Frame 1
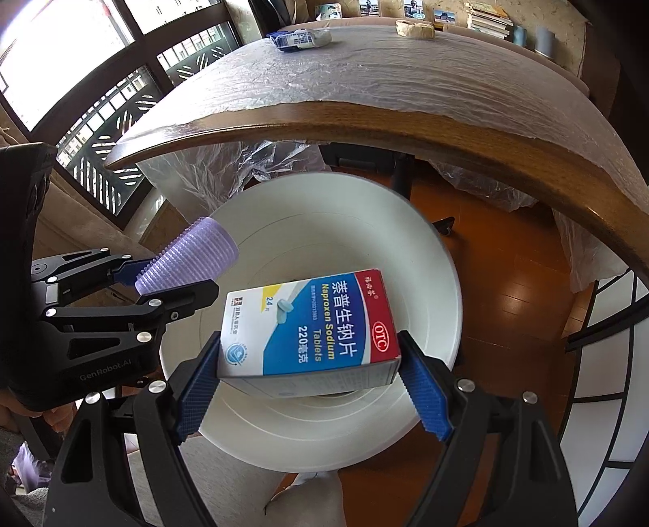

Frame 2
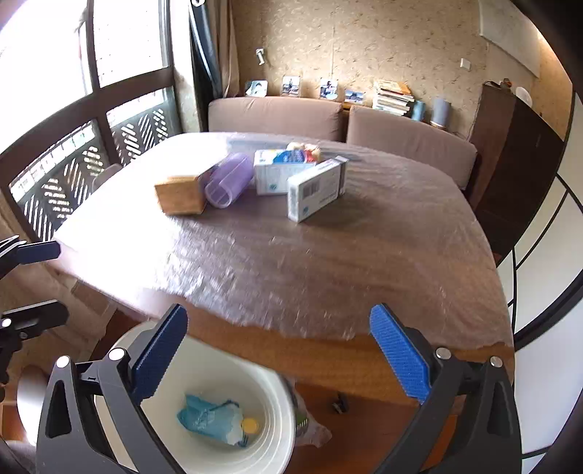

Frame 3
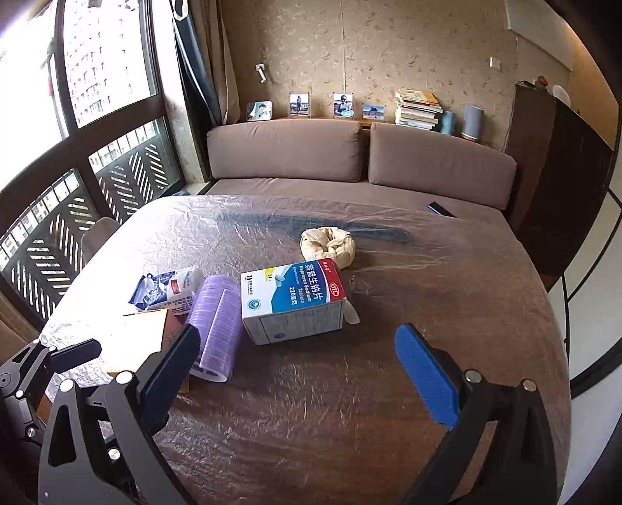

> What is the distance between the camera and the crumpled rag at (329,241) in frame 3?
about 25.4 cm
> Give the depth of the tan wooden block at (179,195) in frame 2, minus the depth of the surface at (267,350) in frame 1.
14.6 cm
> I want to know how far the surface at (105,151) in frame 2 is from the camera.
about 90.1 cm
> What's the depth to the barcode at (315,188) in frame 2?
about 24.5 cm
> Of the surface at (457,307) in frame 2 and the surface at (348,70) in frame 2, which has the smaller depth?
the surface at (457,307) in frame 2
